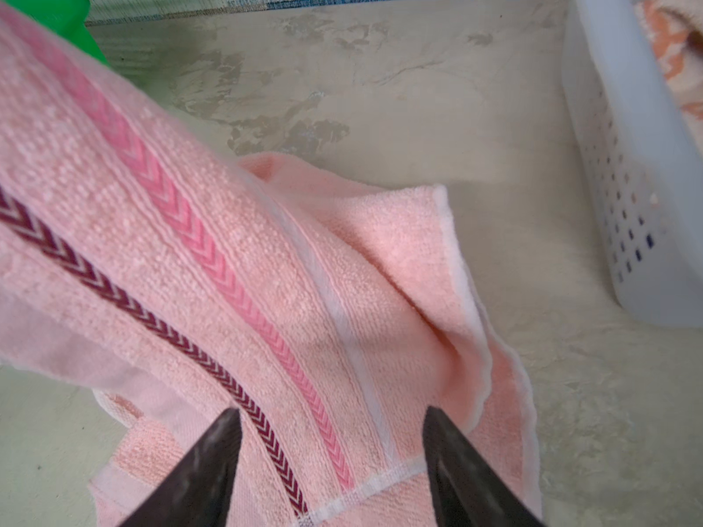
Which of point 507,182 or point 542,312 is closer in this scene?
point 542,312

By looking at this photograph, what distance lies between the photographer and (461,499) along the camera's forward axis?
0.073 m

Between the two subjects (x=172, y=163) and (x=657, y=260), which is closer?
(x=172, y=163)

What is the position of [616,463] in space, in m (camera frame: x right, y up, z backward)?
(0.131, -0.093, -0.158)

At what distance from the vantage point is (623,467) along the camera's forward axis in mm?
157

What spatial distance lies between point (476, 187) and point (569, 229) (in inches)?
2.51

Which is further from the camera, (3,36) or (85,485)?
(85,485)

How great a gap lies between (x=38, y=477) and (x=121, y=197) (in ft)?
0.844

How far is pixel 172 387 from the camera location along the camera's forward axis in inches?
4.68

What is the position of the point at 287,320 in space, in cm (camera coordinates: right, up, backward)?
(-2.7, -2.2, -12.1)

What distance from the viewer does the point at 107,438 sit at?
203 mm

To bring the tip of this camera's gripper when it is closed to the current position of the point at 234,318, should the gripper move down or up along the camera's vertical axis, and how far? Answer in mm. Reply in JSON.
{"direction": "up", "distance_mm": 29}

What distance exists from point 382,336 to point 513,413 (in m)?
0.093

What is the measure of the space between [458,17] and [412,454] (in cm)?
36.4

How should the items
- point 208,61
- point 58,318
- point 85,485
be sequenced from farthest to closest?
point 208,61 > point 85,485 > point 58,318

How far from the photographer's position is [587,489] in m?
0.156

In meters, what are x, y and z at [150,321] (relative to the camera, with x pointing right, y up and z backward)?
(-0.072, -0.019, -0.101)

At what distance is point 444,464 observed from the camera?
3.19 inches

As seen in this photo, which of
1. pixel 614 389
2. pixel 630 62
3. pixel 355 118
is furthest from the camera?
pixel 355 118

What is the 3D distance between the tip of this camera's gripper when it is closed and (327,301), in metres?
0.046

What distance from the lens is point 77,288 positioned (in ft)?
0.278

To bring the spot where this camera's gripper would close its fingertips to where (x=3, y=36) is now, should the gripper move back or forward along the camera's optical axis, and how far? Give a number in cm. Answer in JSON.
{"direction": "back", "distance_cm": 3.3}

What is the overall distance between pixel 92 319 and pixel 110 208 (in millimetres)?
37

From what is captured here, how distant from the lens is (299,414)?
0.139m

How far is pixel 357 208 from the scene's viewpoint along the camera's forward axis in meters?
0.146

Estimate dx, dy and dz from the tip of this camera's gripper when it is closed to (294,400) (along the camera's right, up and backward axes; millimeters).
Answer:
(-19, -10, -41)

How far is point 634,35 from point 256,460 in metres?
0.236
